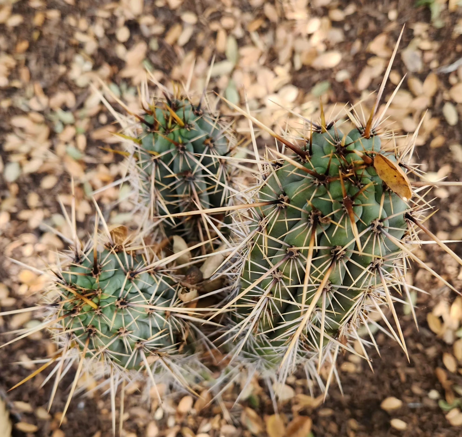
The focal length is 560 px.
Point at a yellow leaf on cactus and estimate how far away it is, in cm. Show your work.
Location: (393, 176)
Opposite edges: (375, 155), (410, 197)
Size in pixels = sqrt((410 - 375)**2 + (197 - 155)**2) = 55 px
Physical size ~ 2.5 cm
Depth = focal length * physical size / size in pixels = 560 * 2.5 / 55 = 25.5 cm
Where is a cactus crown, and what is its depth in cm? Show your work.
Location: (185, 165)
Opposite edges: (176, 97), (198, 240)
Size in pixels = sqrt((198 - 176)**2 + (240 - 97)**2) = 145 px
Physical size ~ 10.0 cm
Depth = focal length * physical size / size in pixels = 560 * 10.0 / 145 = 38.6 cm
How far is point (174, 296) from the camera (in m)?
0.376
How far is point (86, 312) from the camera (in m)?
0.332
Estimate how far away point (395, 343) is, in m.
0.501
